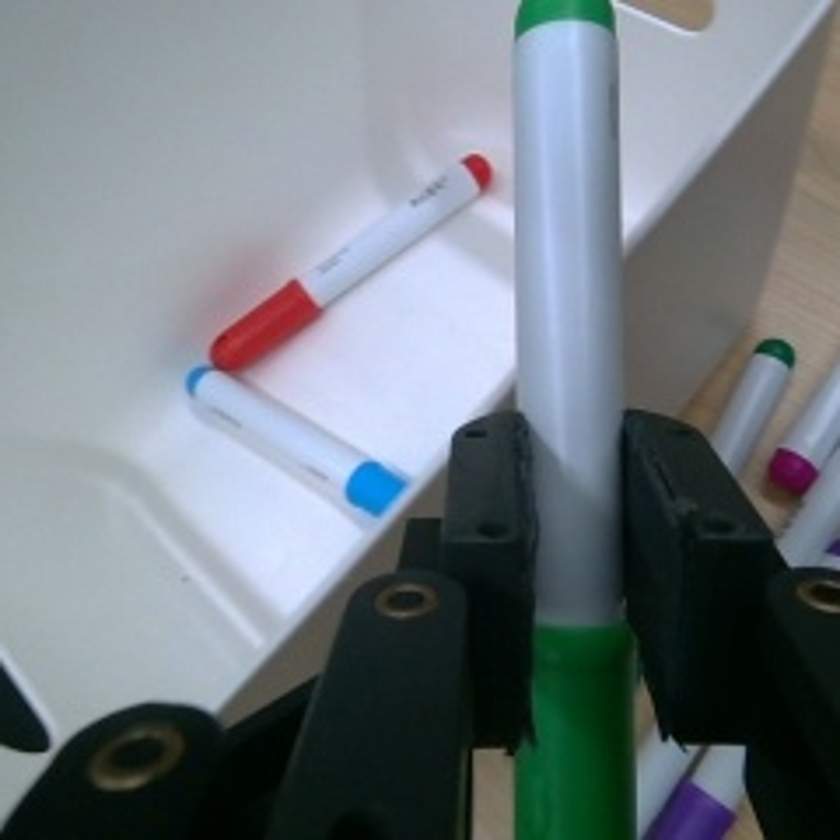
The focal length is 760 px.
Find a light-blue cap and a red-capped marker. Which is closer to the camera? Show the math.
Light-blue cap: pixel (376, 484), depth ≈ 26.5 cm
Red-capped marker: pixel (288, 309), depth ≈ 29.3 cm
Depths: 26.5 < 29.3
Closer: light-blue cap
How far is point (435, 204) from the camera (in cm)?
30.0
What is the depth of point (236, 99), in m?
0.259
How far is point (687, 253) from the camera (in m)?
0.157
